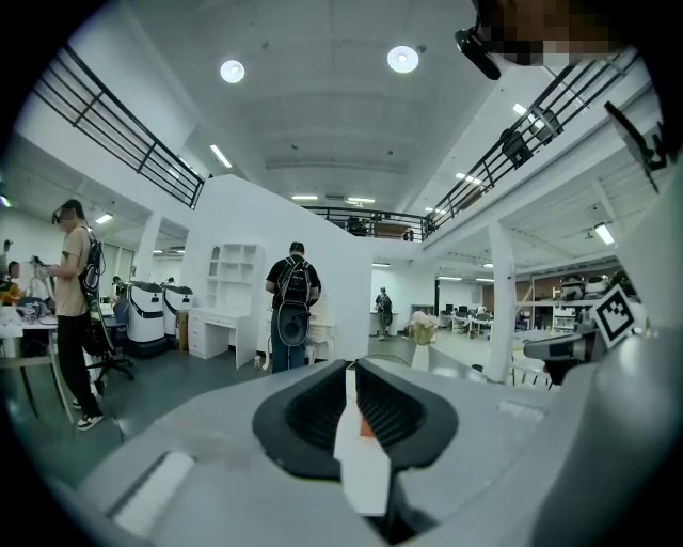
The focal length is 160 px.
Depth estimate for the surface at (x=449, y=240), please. around 10 feet
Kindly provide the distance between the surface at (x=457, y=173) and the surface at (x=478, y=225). around 10 feet
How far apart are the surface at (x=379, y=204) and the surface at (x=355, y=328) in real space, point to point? around 18 feet
